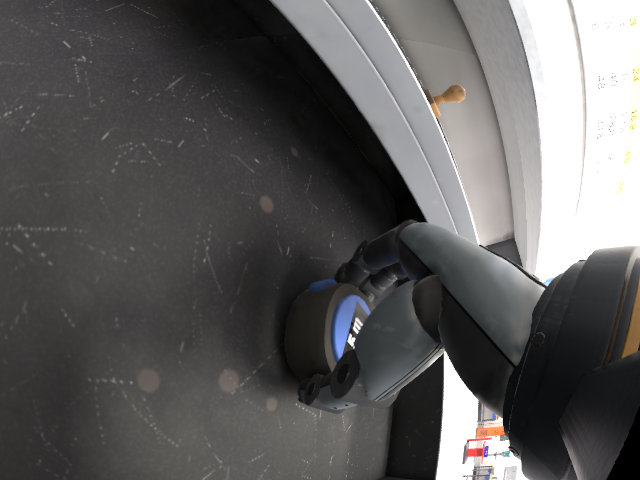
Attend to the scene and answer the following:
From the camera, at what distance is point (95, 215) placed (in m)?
0.083

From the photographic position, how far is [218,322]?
12.3 centimetres

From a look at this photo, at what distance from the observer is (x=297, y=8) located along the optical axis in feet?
0.298

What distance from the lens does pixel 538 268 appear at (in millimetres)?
571

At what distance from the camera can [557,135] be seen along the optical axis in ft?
1.605

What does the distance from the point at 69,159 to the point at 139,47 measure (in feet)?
0.303

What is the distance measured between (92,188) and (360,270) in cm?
16.2

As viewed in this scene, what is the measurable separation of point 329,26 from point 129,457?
0.702 ft

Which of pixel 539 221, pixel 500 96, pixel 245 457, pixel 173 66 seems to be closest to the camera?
pixel 245 457

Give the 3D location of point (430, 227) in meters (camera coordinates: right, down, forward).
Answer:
(0.049, -0.006, 0.110)

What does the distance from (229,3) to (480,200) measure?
2.831 ft

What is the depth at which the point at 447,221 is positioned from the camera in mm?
200

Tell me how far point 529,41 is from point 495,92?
286 millimetres

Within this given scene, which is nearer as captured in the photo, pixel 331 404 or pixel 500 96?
pixel 331 404

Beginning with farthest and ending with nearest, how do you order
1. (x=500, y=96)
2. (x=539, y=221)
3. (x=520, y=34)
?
(x=539, y=221) → (x=500, y=96) → (x=520, y=34)

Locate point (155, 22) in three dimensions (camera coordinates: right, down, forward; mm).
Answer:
(-118, -156, 116)

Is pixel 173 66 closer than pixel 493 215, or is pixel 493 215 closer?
pixel 173 66

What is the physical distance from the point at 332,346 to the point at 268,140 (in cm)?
15.5

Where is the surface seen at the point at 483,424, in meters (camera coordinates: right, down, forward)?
(7.141, 8.058, 7.931)

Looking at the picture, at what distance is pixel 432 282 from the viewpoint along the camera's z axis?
8.2cm

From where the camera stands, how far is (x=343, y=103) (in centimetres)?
29.9

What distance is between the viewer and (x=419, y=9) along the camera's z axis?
0.360 metres

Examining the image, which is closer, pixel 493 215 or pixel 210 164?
pixel 210 164
